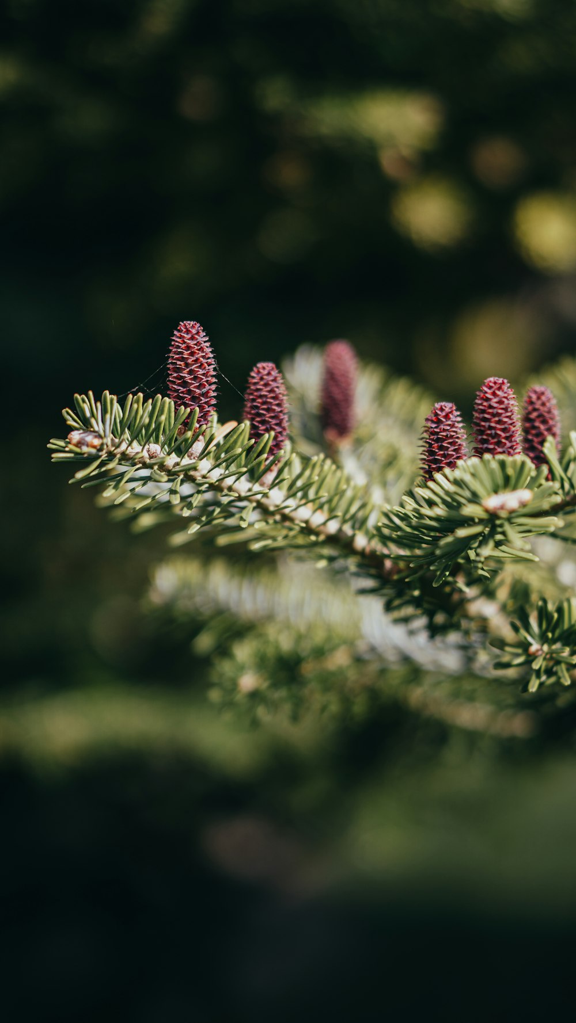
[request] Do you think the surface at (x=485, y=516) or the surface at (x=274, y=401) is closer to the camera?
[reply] surface at (x=485, y=516)
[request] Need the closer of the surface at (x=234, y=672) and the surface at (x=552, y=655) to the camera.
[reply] surface at (x=552, y=655)
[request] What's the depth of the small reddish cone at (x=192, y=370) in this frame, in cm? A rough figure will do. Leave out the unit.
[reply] 27
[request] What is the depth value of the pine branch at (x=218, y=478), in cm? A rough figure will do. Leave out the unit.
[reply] 28
